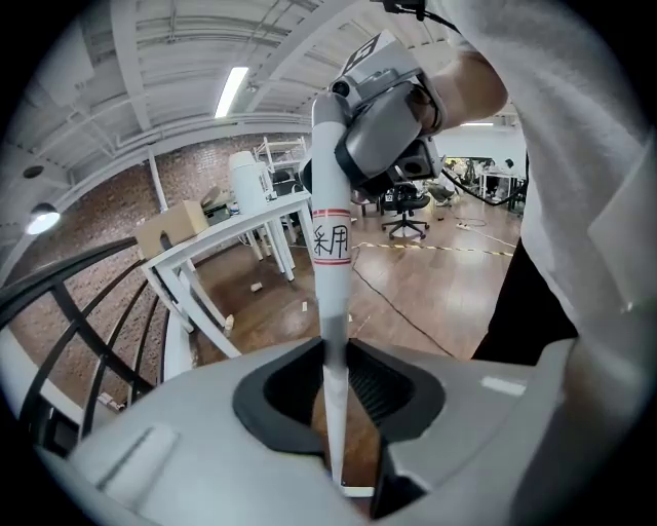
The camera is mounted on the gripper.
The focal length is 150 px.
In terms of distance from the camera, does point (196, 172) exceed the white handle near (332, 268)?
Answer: yep
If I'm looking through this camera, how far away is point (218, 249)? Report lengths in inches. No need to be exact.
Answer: about 122in
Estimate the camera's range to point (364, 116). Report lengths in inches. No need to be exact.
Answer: about 3in
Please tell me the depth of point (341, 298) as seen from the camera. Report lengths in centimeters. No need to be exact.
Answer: about 10cm
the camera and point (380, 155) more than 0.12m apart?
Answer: nope
